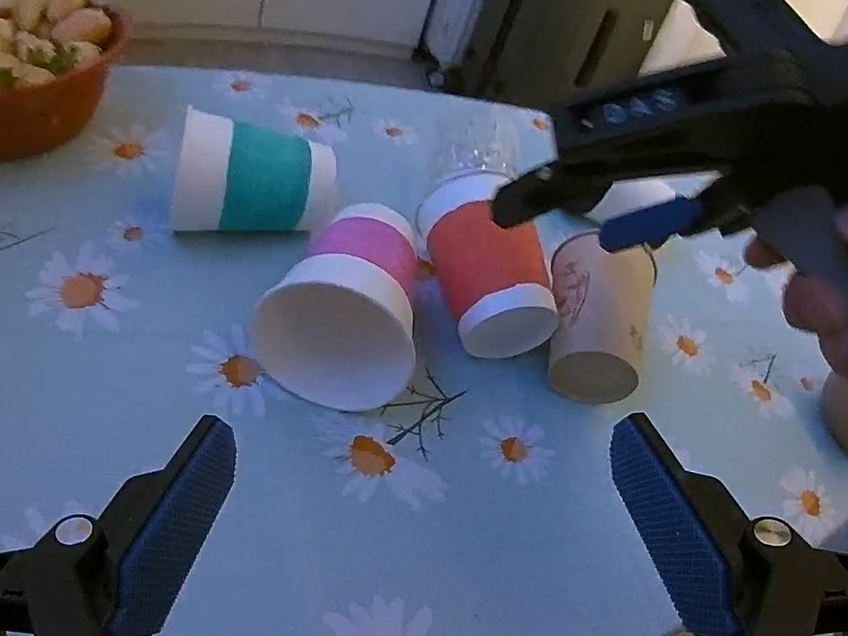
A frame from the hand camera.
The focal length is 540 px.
The maximum extent of the orange-banded paper cup at 494,280 is roughly 106 millimetres.
Measured from the camera, the orange bowl is 265 millimetres away.
Between the flowered table cloth and the tan cup at 600,291, the one more in the foreground is the flowered table cloth.
The width across the orange-banded paper cup at 494,280 works out to 59 millimetres.
